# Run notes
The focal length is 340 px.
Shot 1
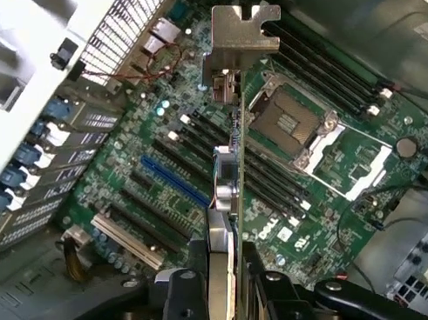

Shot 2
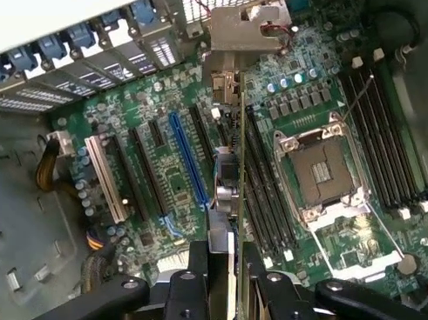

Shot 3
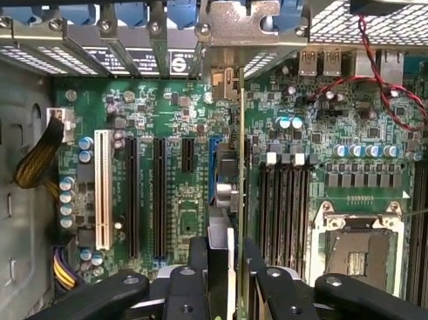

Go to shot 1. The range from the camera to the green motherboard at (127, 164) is 360 millimeters.
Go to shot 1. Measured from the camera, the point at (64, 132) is 252 millimeters away.
